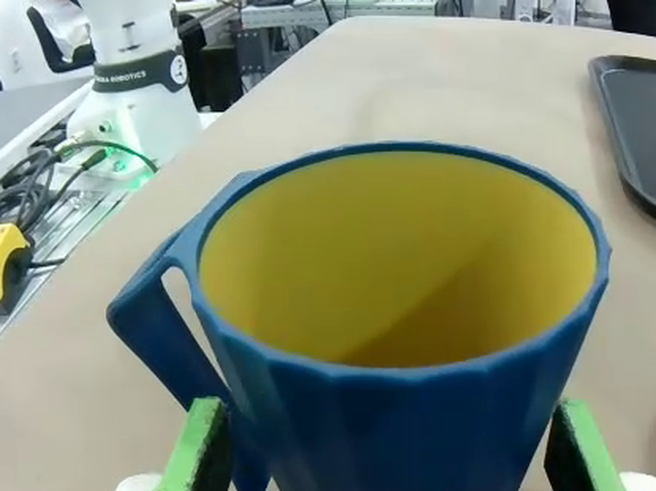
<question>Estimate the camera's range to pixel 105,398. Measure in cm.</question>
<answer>23.5 cm</answer>
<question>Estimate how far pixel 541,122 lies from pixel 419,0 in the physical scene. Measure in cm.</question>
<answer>134.8 cm</answer>
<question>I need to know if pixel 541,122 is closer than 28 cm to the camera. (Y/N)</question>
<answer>N</answer>
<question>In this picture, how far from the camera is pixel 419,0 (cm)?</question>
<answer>160.9 cm</answer>
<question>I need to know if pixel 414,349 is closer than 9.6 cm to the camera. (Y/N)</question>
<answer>N</answer>
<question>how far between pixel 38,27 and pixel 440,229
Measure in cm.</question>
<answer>274.9 cm</answer>
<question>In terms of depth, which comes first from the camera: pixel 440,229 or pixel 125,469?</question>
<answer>Pixel 440,229</answer>
